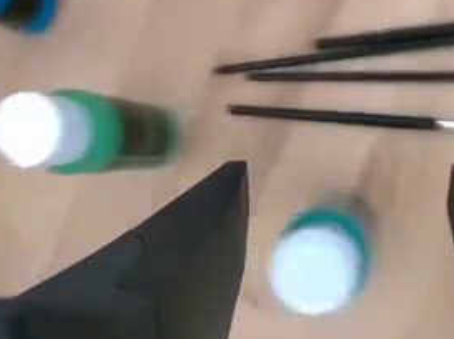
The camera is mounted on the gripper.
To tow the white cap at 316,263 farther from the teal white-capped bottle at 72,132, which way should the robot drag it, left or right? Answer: right
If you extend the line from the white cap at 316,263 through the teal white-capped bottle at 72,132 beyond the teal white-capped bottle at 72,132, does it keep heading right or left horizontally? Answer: left
